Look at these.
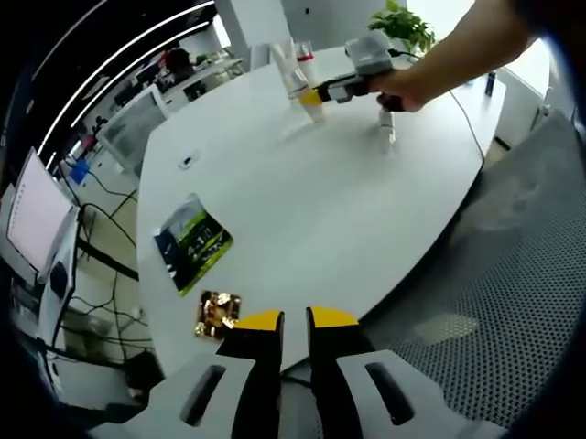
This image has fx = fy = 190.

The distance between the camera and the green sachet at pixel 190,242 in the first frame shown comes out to 10.3 in.
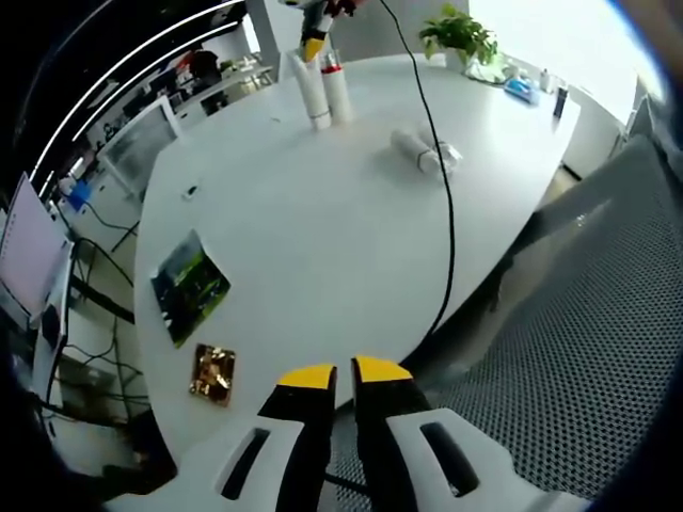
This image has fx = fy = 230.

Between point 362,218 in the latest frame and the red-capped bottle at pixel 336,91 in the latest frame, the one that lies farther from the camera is the red-capped bottle at pixel 336,91 in the latest frame.
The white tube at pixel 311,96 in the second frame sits 13.7 in from the camera.
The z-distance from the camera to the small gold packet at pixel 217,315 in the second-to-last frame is 7.9 in.
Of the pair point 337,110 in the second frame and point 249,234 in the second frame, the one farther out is point 337,110 in the second frame.
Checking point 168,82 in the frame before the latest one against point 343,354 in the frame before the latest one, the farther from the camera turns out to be point 168,82 in the frame before the latest one.
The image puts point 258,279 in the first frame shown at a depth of 8.5 in.
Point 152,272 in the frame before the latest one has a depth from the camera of 10.1 in.
